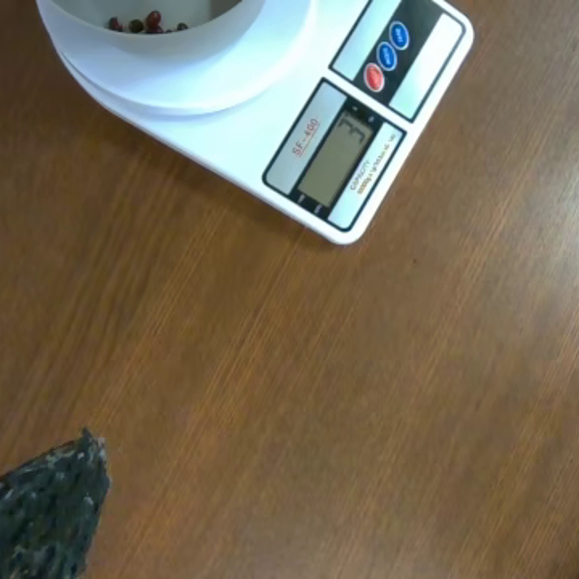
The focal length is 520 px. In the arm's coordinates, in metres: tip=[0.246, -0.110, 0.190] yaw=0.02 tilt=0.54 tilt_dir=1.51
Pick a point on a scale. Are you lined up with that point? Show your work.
Scale: pixel (343, 153)
Spot straight below the gripper: (337, 379)
Error right in the image ≈ 0.001 m
Error up in the image ≈ 0.125 m
Image right, in the arm's axes = (cos(yaw), sin(yaw)) = (cos(0.02), sin(0.02)) = (1.000, 0.020)
Image up, in the arm's axes = (-sin(yaw), cos(yaw)) = (-0.020, 1.000)
Move = error right · image right + error up · image up = 0.001 · (1.000, 0.020) + 0.125 · (-0.020, 1.000) = (-0.002, 0.125) m
New position = tip + move = (0.246, -0.110) + (-0.002, 0.125) = (0.244, 0.015) m
Length of the move = √((-0.002)² + 0.125²) = 0.125 m
Lined up (within 0.02 m)? 0.125 ≥ 0.02, so no
